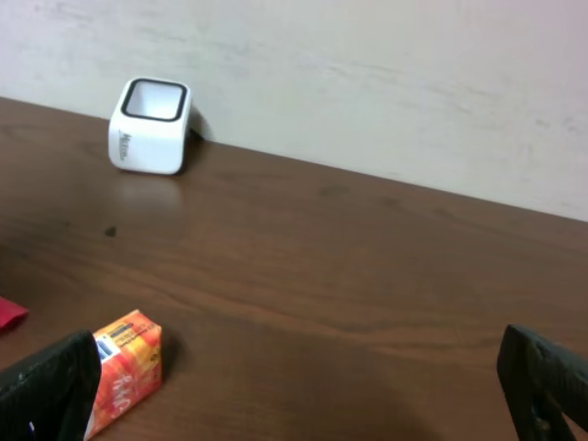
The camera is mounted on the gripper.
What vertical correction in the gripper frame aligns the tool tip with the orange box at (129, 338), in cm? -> The gripper's vertical error to the orange box at (129, 338), expressed in its own frame, is 8.2 cm down.
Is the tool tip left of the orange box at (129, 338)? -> nope
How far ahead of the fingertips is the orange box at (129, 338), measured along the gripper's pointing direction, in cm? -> Measured along the approach axis, the fingertips are short of the orange box at (129, 338) by 10.1 cm.
